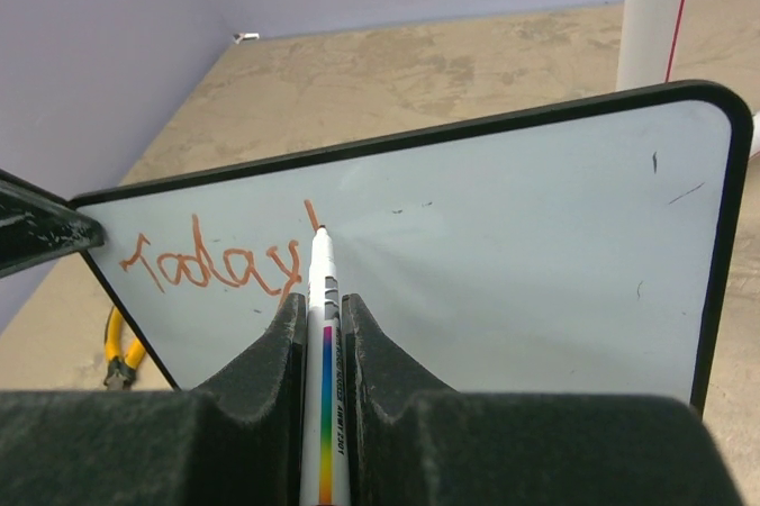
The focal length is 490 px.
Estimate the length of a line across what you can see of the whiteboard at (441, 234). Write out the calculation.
Actual size ≈ 27.8 cm
Edges: (101, 222), (730, 245)
Size in the image = √((730 - 101)² + (245 - 222)²) = 629 px
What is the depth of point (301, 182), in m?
0.21
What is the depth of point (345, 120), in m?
0.57
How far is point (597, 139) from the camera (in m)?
0.17
